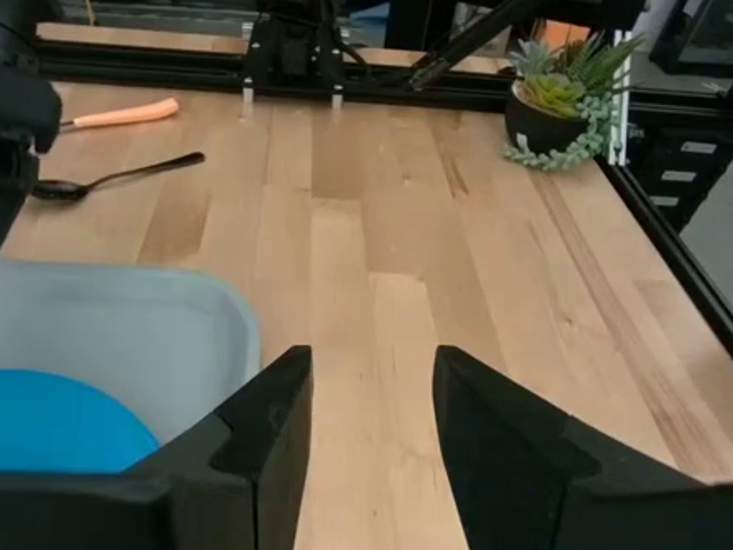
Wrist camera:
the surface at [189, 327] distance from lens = 15 in.
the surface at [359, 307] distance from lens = 17 in.
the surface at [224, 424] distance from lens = 3 in.
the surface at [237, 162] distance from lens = 22 in.
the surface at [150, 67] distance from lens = 26 in.
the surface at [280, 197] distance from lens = 21 in.
